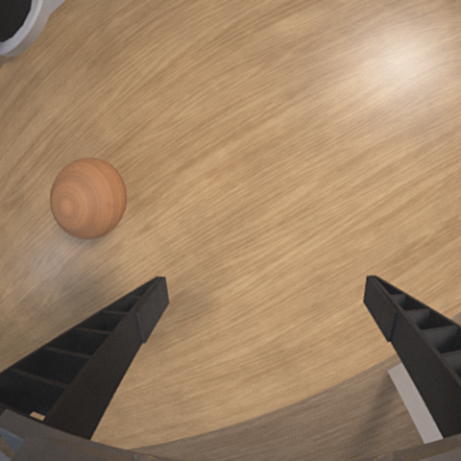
How far should I advance the hand so its fingertips are level with the ball? Roughly is fine.
73 mm

How far should I advance the hand so its fingertips are level with point (349, 10)? Roughly is fine.
134 mm

How far should I advance the hand so its fingertips are level with point (166, 417)? Roughly is fine.
144 mm

Is the ball to the gripper's left or to its right?
Left

Give me the side offset to point (349, 10), measured from the fingertips. Roughly is fine.
Right 73 mm

Q: in the tool frame, how should the end effector translate to align with point (166, 417)? Roughly is fine.
Left 135 mm, then down 275 mm

